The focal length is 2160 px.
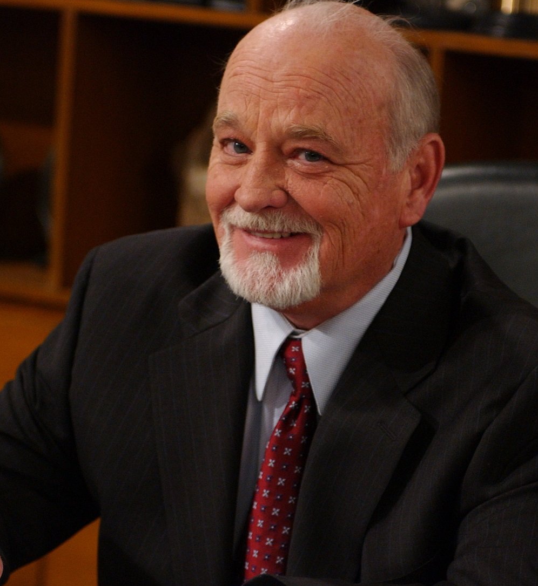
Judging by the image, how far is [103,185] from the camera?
5192mm

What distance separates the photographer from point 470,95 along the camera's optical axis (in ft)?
15.0

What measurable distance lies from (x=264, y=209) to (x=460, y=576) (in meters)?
0.55

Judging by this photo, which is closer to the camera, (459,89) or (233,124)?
(233,124)

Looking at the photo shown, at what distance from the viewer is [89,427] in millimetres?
2998

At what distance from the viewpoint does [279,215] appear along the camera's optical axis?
8.84 feet

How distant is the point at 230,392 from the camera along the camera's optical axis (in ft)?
9.38

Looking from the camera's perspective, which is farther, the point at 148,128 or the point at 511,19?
the point at 148,128

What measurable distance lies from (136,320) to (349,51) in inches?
24.1

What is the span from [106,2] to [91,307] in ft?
5.81

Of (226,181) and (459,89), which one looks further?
(459,89)

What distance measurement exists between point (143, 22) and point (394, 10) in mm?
759

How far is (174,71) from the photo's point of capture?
5.59 meters

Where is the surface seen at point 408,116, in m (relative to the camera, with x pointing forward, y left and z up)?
(2.72, -0.18, 0.22)

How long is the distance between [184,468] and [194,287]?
359 mm

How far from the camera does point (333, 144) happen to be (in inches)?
104

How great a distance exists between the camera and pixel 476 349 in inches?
107

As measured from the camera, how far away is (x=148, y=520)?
291 cm

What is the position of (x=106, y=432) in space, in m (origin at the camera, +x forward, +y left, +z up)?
(2.98, 0.22, -0.19)

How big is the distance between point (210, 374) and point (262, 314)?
0.11 m

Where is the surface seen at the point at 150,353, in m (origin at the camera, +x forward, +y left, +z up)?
(3.00, 0.16, -0.08)

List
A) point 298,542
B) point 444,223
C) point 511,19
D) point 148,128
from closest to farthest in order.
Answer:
point 298,542
point 444,223
point 511,19
point 148,128

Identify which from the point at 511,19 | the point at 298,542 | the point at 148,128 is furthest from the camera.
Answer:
the point at 148,128
